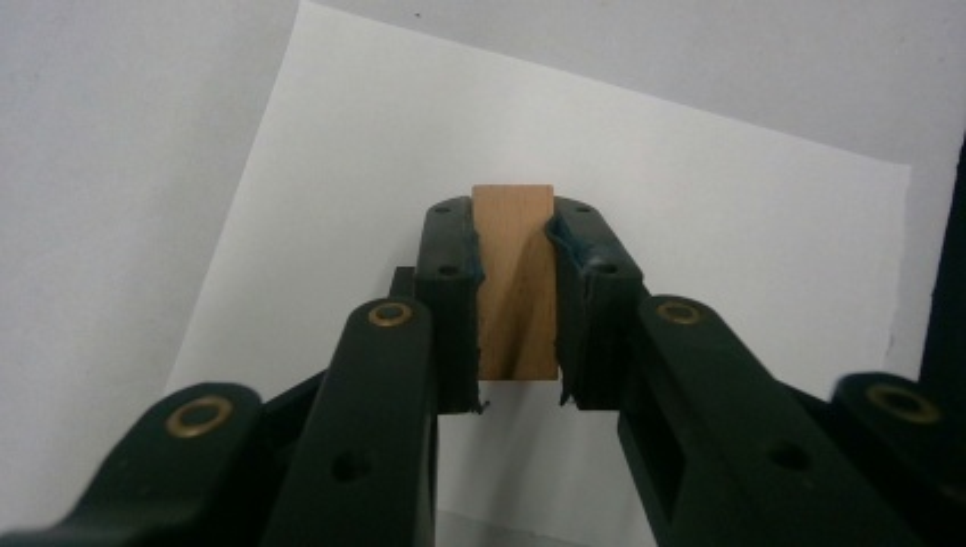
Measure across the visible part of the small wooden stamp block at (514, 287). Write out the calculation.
True size ~ 3.8 cm
Edge pixels: (513, 185), (516, 378)
Size in pixels = sqrt((516 - 513)**2 + (378 - 185)**2) = 193 px
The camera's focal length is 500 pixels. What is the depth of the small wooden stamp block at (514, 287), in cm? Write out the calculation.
Distance = focal length * true size / size in pixels = 500 * 3.8 / 193 = 9.8 cm
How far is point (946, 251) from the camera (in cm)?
11.6
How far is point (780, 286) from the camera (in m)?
0.11
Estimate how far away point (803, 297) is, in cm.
11.3
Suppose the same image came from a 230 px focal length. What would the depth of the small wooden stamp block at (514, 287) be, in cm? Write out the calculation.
Distance = focal length * true size / size in pixels = 230 * 3.8 / 193 = 4.5 cm
